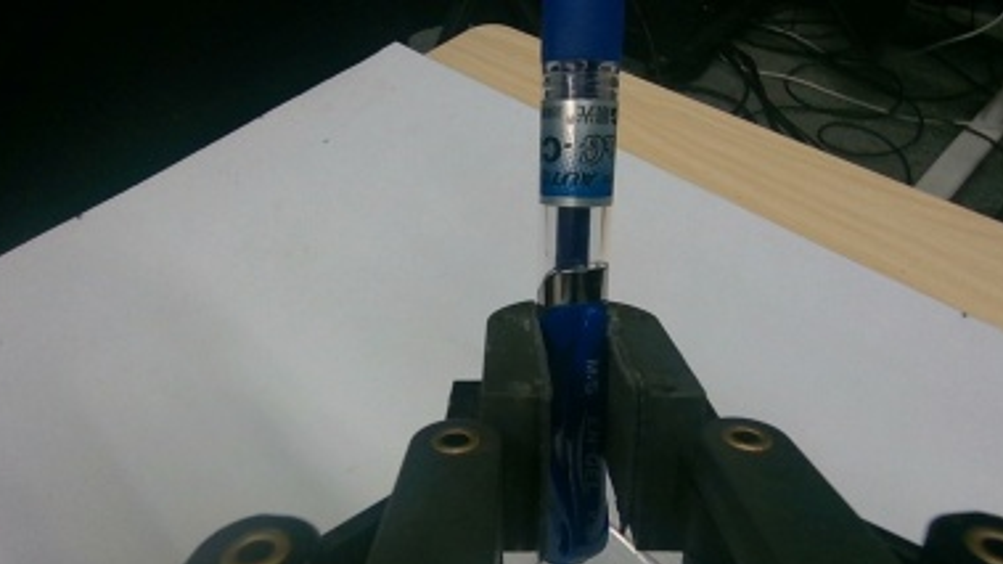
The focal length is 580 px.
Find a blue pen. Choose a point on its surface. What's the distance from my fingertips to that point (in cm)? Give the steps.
Where the fingertips would meet: pixel (562, 360), depth ≈ 11.2 cm
Blue pen: pixel (586, 59), depth ≈ 8.5 cm
Forward = object depth - fingertip depth = 8.5 - 11.2 = -2.7 cm
Right of the fingertips ≈ 0.1 cm
Down from the fingertips ≈ -4.7 cm
Straight-line distance = sqrt(forward^2 + right^2 + down^2) = sqrt((-2.7)^2 + 0.1^2 + (-4.7)^2) = 5.4 cm
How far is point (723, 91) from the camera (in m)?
1.438
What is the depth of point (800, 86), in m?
1.424
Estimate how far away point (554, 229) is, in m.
0.093
